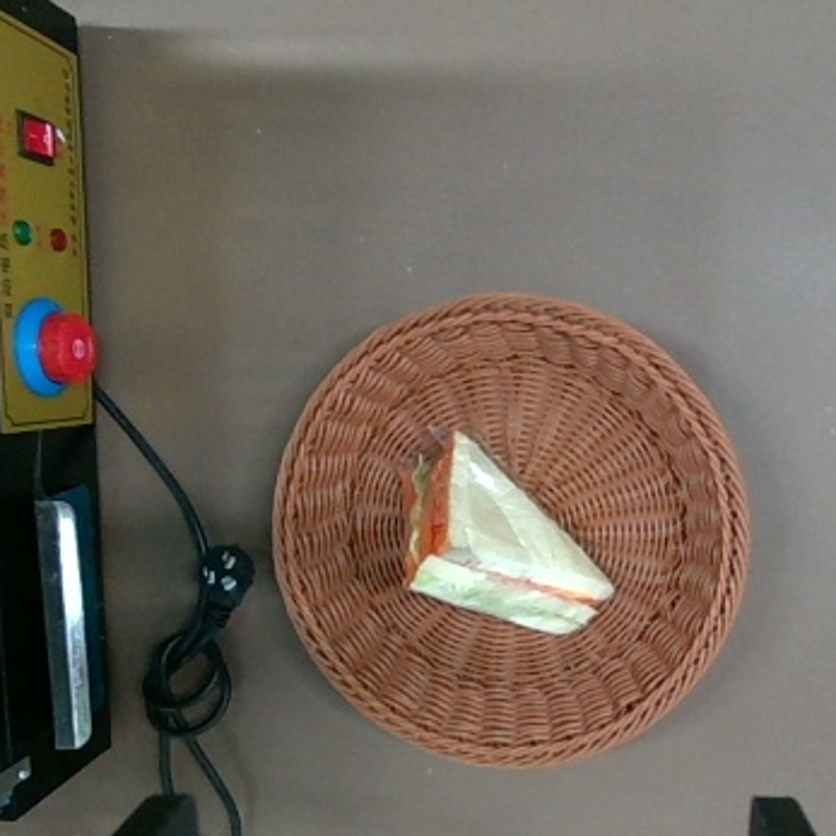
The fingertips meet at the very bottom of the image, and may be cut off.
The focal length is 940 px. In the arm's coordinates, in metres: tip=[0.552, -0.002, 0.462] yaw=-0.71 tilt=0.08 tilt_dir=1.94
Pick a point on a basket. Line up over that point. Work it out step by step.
Basket: pixel (579, 403)
Going straight down, the gripper lands at: (579, 505)
Gap right in the picture ≈ 0.001 m
Gap up in the picture ≈ 0.064 m
Picture right, in the arm's axes = (cos(yaw), sin(yaw)) = (cos(-0.71), sin(-0.71)) = (0.758, -0.652)
Picture up, in the arm's axes = (-sin(yaw), cos(yaw)) = (0.652, 0.758)
Move = gap right · picture right + gap up · picture up = 0.001 · (0.758, -0.652) + 0.064 · (0.652, 0.758) = (0.042, 0.048) m
Goal = tip + move = (0.552, -0.002) + (0.042, 0.048) = (0.594, 0.046) m
Distance to move = √(0.042² + 0.048²) = 0.064 m
Lined up before the move (within 0.02 m)? 0.064 ≥ 0.02, so no
